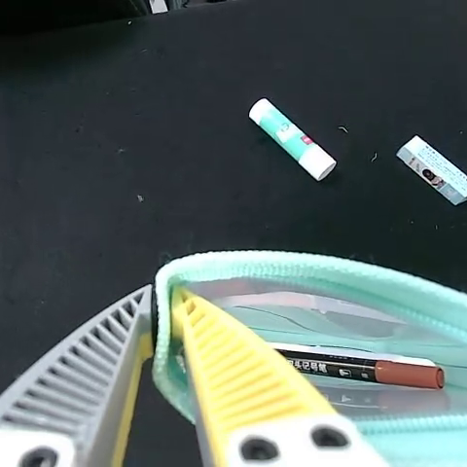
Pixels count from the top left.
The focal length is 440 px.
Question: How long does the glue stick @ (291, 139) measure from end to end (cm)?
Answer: 7

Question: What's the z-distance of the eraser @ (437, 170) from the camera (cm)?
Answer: 29

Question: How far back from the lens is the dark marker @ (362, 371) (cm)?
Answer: 22

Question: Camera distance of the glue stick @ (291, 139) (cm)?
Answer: 30

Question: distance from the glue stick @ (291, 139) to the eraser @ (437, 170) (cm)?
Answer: 10

